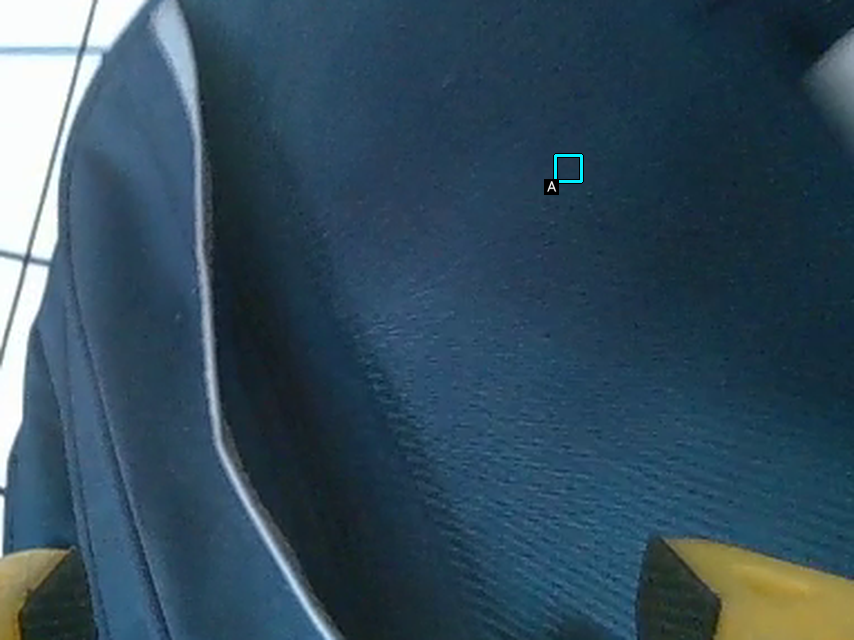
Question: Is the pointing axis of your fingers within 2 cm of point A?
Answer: No

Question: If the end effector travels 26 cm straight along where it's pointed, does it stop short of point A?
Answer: No

